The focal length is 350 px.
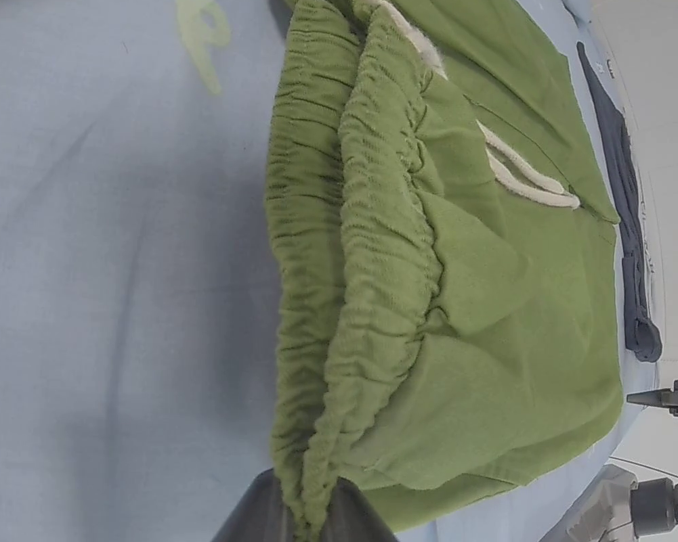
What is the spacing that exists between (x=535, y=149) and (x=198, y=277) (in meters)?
0.214

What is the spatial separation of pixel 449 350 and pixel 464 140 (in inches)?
3.01

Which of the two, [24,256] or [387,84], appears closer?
[24,256]

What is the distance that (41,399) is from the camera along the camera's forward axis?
2.54 inches

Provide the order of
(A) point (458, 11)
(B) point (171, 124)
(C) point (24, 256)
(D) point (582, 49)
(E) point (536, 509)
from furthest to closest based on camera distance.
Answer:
(D) point (582, 49) → (E) point (536, 509) → (A) point (458, 11) → (B) point (171, 124) → (C) point (24, 256)

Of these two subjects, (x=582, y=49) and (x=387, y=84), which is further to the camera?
(x=582, y=49)

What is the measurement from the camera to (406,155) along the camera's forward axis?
10.0cm

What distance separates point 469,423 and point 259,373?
65 mm

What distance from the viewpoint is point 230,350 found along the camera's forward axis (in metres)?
0.098

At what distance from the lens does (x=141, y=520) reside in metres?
0.074

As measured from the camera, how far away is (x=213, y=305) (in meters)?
0.097

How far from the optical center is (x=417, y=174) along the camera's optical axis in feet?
0.343

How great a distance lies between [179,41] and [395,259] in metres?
0.099

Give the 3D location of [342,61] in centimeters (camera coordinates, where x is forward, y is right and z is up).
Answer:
(10.9, 0.2, 7.1)

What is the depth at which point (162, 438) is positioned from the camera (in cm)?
8.2

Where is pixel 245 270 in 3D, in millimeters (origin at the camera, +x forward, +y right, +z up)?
(105, -28, 0)

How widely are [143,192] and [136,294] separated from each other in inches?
1.12

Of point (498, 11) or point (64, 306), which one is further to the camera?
point (498, 11)

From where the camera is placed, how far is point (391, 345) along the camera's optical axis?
0.260ft

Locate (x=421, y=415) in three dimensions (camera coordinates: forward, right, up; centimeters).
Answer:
(8.6, 2.2, -3.7)

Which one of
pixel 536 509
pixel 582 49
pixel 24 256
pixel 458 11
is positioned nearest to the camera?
pixel 24 256

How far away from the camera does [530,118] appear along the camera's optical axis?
0.652ft

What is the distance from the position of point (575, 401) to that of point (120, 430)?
0.798ft
